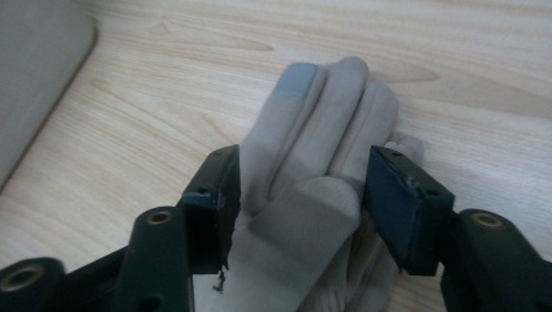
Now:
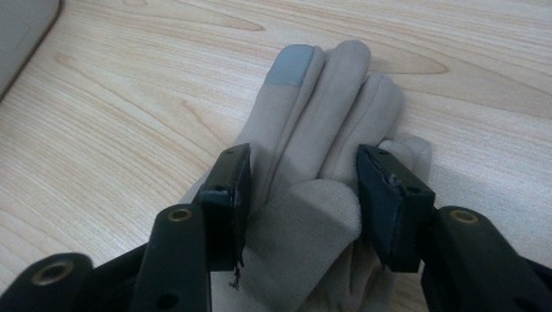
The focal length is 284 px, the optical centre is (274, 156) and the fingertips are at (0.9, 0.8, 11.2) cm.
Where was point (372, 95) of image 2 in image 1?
[371, 102]
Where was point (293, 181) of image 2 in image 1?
[301, 178]
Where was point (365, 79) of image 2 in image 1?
[363, 90]
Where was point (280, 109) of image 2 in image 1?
[286, 118]
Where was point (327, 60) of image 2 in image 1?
[329, 75]
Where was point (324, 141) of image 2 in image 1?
[330, 144]
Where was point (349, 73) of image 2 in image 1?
[349, 85]
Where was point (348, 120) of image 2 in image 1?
[351, 125]
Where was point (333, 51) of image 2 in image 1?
[335, 67]
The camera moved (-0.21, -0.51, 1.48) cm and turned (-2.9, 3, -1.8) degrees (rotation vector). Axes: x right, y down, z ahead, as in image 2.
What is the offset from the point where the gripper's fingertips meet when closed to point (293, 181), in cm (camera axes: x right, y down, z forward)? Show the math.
Match in image 1: (301, 178)
Lens distortion: small
Without the rotation = (301, 178) rotated by (2.9, -3, 1.8) degrees = (286, 164)
Parallax in y = 164 - 181 = -17 px
Pixels from centre = 164 - 156 = 8 px
Depth = (focal length × move down - pixels from centre × move ahead) / parallax = (284 × (-0.51) - 8 × 1.48) / (-17) = (-144.84 - 11.84) / (-17) = -156.68 / (-17) = 9.2 cm
Right of the camera = (x - centre x) × depth / focal length = (293 - 274) × 9.2 / 284 = 0.6 cm
Down from the camera = (y - centre y) × depth / focal length = (181 - 156) × 9.2 / 284 = 0.8 cm
From the fingertips = (right, down, depth) - fingertips = (0.6, 0.8, 9.2) - (0.9, 0.8, 11.2) = (-0.3, 0.0, -2.0) cm
Would the fingertips close on that exact spot? yes
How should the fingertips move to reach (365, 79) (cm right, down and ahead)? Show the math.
Match in image 1: (363, 90)
Lens distortion: small
Without the rotation = (363, 90) rotated by (2.9, -3, 1.8) degrees = (350, 78)
Parallax in x = 350 - 365 = -15 px
Pixels from centre = 350 - 274 = 76 px
Depth = (focal length × move right - pixels from centre × move ahead) / parallax = (284 × (-0.21) - 76 × 1.48) / (-15) = (-59.64 - 112.48) / (-15) = -172.12 / (-15) = 11.5 cm
Right of the camera = (x - centre x) × depth / focal length = (365 - 274) × 11.5 / 284 = 3.7 cm
Down from the camera = (y - centre y) × depth / focal length = (79 - 156) × 11.5 / 284 = -3.1 cm
From the fingertips = (right, down, depth) - fingertips = (3.7, -3.1, 11.5) - (0.9, 0.8, 11.2) = (2.8, -3.9, 0.3) cm
Would the fingertips close on that exact spot? no
